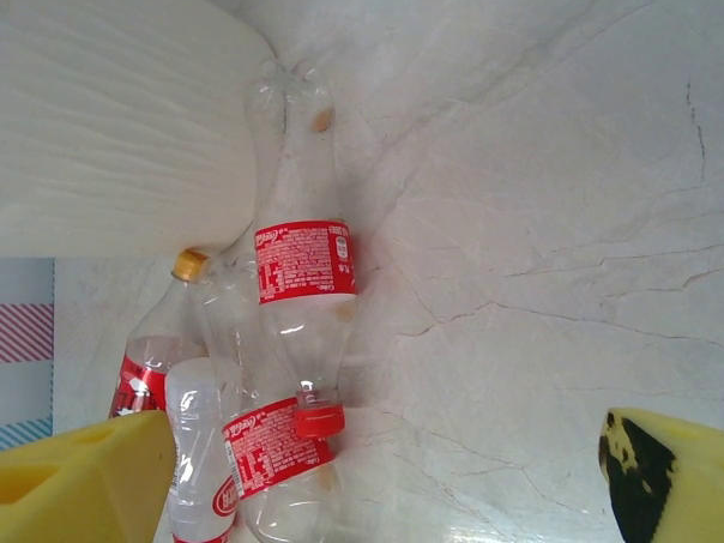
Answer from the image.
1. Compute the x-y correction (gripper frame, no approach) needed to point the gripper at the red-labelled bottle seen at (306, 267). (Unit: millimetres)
Left by 45 mm / down by 56 mm.
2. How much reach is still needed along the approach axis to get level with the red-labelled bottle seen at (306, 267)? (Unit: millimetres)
179 mm.
